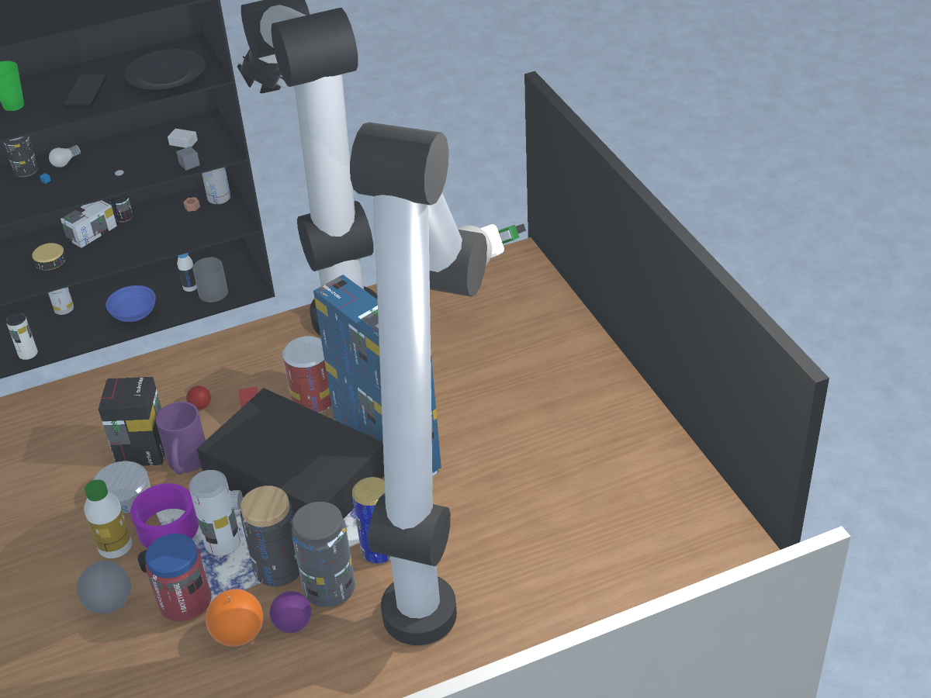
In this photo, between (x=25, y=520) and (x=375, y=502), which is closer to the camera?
(x=375, y=502)

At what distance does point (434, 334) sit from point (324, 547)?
1.986 ft

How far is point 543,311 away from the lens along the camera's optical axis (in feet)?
7.656

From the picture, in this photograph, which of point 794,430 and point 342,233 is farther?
point 342,233

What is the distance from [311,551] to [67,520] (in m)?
0.459

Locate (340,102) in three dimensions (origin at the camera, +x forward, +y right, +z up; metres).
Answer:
(2.006, -0.187, 0.370)

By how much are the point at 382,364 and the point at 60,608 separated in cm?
67.1

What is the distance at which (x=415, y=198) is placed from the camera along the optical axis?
1.430 m

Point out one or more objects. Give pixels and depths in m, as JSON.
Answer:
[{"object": "jar", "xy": [178, 577], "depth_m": 1.805}]

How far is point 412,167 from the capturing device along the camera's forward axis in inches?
55.44

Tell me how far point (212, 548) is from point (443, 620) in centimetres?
36.9

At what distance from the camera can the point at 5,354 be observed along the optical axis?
3.756m

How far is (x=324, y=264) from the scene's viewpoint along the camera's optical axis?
2.193 meters

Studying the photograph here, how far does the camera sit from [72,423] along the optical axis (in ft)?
7.154

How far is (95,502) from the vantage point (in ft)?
6.221

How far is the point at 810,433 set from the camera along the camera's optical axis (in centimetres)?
173.9

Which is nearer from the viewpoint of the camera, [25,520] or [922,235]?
[25,520]

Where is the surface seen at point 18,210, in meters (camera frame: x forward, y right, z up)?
(3.454, -1.156, 0.358)
